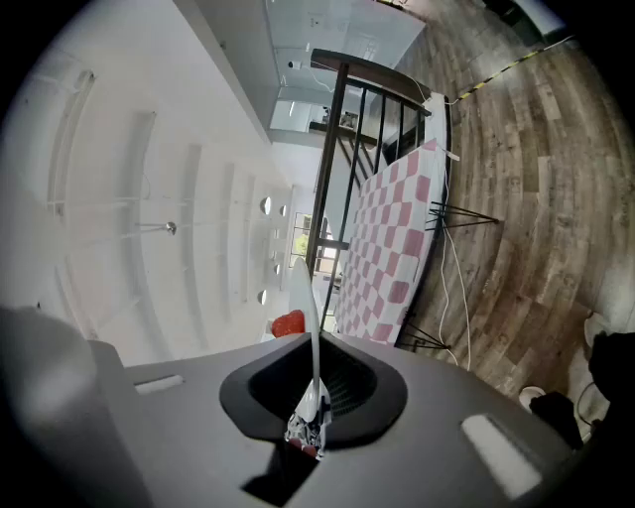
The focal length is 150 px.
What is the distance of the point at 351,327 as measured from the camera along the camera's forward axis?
2.888 feet

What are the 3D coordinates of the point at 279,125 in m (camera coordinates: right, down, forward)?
(-1.214, -4.062, 3.729)

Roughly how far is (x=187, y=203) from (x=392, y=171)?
4.498 meters

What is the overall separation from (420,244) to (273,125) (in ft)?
17.763

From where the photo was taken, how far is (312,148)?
3722mm

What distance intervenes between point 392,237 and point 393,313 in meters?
0.336

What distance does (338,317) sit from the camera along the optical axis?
1.160m

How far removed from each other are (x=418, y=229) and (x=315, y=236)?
83.3cm

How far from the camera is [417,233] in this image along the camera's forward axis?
514 millimetres

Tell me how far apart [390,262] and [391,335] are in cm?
34.5

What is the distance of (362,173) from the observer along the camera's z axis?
281.2cm

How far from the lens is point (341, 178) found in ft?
9.279

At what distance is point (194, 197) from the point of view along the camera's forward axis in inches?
125.96

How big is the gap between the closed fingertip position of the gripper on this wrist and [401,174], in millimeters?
747

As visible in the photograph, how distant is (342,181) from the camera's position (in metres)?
2.837

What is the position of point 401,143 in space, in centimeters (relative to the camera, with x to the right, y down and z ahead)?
(82.2, -111.5, 116.9)

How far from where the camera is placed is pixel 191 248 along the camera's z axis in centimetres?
345.6

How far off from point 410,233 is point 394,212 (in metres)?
0.157

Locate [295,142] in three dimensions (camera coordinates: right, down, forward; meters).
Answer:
(-0.655, -3.216, 3.634)

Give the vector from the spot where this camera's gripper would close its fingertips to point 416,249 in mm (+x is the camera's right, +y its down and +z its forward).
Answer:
(390, -77, 420)
